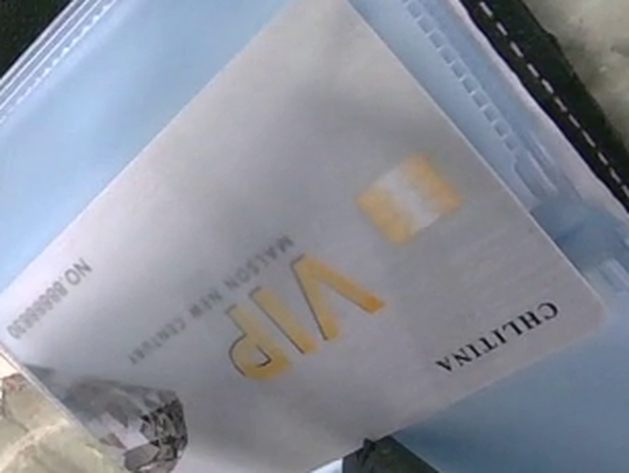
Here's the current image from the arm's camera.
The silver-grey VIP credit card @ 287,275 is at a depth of 127 mm.
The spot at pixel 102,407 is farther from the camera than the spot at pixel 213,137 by 29 mm.
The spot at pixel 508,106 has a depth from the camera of 113 mm.
